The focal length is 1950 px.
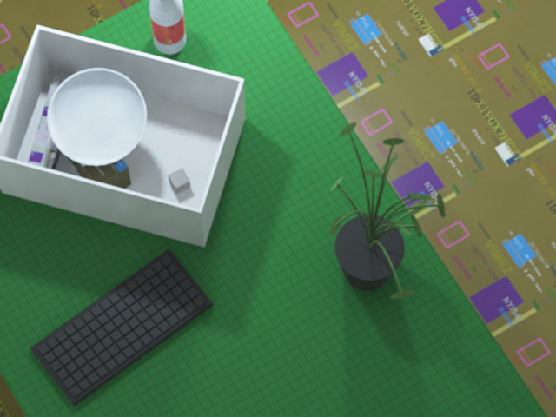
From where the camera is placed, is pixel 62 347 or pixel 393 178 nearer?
pixel 62 347

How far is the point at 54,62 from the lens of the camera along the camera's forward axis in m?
3.567

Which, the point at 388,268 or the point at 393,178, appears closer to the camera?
the point at 388,268

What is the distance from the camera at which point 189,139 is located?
3.550m

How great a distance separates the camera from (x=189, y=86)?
3.492 m

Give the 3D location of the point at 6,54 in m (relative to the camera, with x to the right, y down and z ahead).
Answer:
(-0.602, -0.342, 4.336)

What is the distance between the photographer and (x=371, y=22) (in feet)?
14.326

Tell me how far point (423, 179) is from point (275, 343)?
0.925m

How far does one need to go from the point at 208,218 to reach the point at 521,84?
1.141 meters

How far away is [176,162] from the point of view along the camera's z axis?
353.4 centimetres

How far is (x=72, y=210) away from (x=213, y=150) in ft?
0.907

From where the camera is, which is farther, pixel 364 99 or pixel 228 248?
pixel 364 99

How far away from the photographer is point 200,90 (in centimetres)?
349.7

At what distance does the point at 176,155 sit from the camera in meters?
3.539

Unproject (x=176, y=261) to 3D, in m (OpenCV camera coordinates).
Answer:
(-0.179, 0.093, 3.454)

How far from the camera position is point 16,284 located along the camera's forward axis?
11.325 feet

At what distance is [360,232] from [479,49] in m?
1.089
